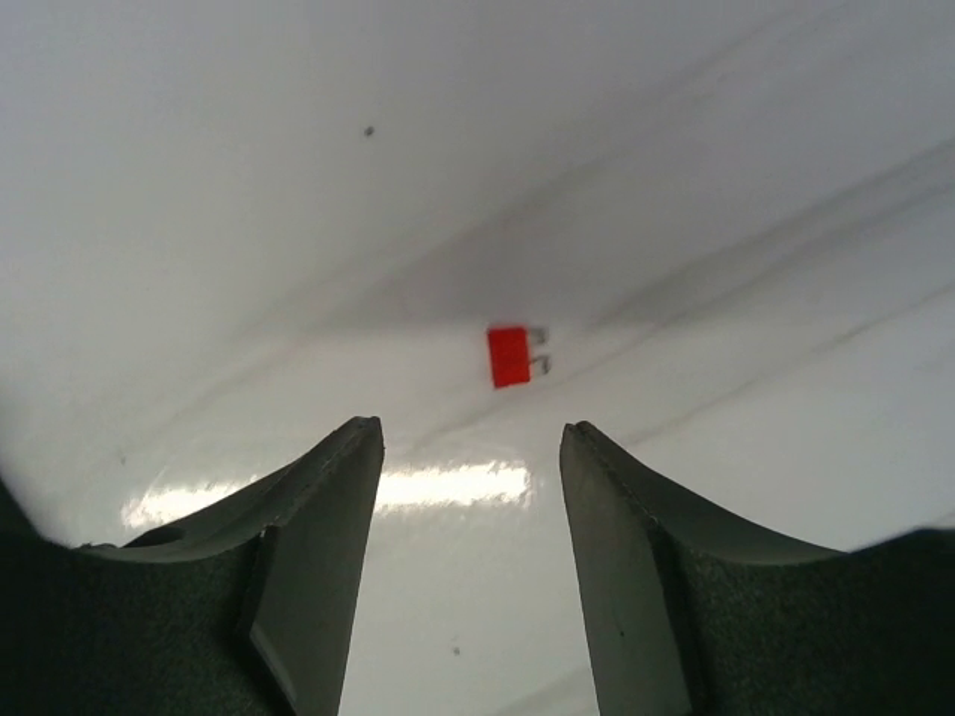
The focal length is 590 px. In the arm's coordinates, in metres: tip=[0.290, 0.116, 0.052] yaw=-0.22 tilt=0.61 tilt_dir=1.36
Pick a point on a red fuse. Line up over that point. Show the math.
Red fuse: pixel (509, 342)
Spot straight below the gripper: (465, 386)
Gap right in the image ≈ 0.014 m
Gap up in the image ≈ 0.014 m
Image right, in the arm's axes = (cos(yaw), sin(yaw)) = (cos(-0.22), sin(-0.22)) = (0.976, -0.218)
Image up, in the arm's axes = (-sin(yaw), cos(yaw)) = (0.218, 0.976)
Move = gap right * image right + gap up * image up = 0.014 * (0.976, -0.218) + 0.014 * (0.218, 0.976) = (0.017, 0.011) m
Goal = tip + move = (0.290, 0.116) + (0.017, 0.011) = (0.307, 0.127) m
Distance to move = sqrt(0.017^2 + 0.011^2) = 0.02025 m
Lined up to begin with (within 0.02 m)? 0.02025 >= 0.02, so no
